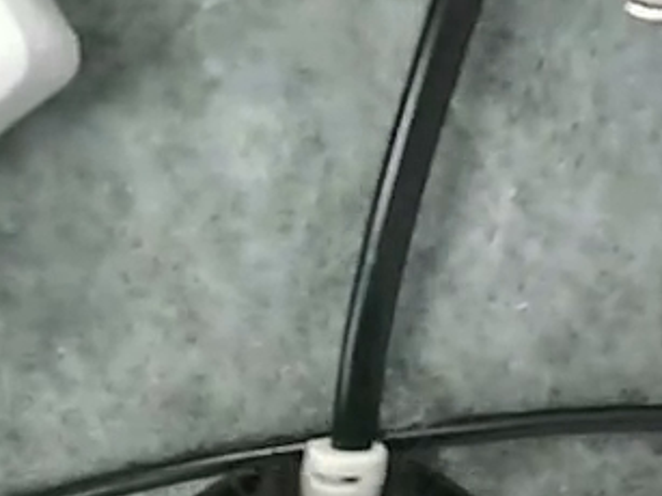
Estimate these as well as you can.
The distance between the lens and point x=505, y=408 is 0.12 metres.
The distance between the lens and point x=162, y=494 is 0.12 metres.
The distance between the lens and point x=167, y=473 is 0.12 metres.
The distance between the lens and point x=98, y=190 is 0.11 metres.
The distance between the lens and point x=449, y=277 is 0.12 metres.
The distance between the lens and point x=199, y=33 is 0.11 metres.
